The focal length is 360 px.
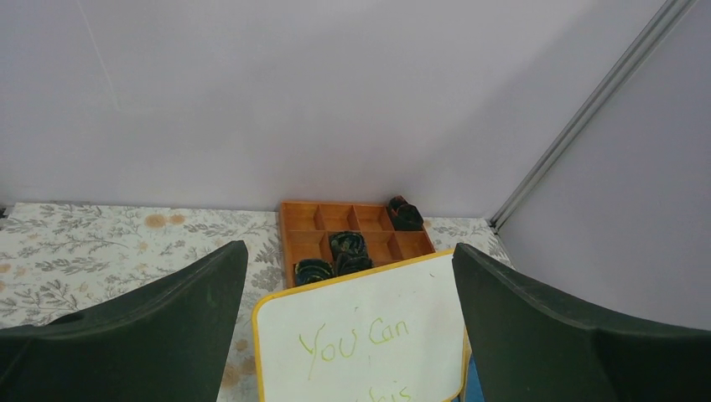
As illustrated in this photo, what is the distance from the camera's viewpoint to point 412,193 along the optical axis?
91.9 cm

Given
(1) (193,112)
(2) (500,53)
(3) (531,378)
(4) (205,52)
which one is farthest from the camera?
(2) (500,53)

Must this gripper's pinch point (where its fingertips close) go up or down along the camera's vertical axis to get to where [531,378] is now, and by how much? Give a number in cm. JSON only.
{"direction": "down", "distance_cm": 2.3}

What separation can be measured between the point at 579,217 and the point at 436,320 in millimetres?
530

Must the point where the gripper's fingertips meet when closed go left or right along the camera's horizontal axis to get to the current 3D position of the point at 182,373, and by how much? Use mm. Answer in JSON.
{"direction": "left", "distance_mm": 43}

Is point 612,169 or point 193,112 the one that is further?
point 612,169

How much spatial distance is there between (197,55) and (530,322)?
2.003 ft

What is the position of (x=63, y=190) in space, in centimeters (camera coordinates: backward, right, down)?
(-67.5, -55.6, -2.8)

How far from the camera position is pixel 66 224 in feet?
2.19

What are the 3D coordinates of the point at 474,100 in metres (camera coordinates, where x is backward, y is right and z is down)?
(-0.751, 0.246, -0.220)

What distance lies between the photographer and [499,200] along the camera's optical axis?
1036 mm

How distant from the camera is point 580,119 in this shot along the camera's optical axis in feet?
2.77

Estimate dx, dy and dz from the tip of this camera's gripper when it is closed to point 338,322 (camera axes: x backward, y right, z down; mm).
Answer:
(-321, -23, 134)

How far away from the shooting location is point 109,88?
560mm

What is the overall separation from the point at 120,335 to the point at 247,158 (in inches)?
26.97

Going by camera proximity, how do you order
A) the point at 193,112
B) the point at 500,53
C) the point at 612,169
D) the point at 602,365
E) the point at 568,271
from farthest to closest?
the point at 568,271, the point at 612,169, the point at 500,53, the point at 193,112, the point at 602,365

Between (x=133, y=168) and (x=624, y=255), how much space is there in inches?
39.95

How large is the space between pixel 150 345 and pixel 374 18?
0.61 metres

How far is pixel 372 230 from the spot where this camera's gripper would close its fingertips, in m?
0.72

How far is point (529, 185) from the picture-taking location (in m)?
0.98

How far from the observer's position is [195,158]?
0.69 metres

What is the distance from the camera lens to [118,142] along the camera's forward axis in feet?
2.07

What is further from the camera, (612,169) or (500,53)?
(612,169)

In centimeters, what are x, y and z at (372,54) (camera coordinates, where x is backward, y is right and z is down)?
(-62.5, 2.7, -26.1)

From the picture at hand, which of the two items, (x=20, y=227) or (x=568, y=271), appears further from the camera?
(x=568, y=271)

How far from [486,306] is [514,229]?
1.02 m

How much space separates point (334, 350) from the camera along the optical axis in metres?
0.47
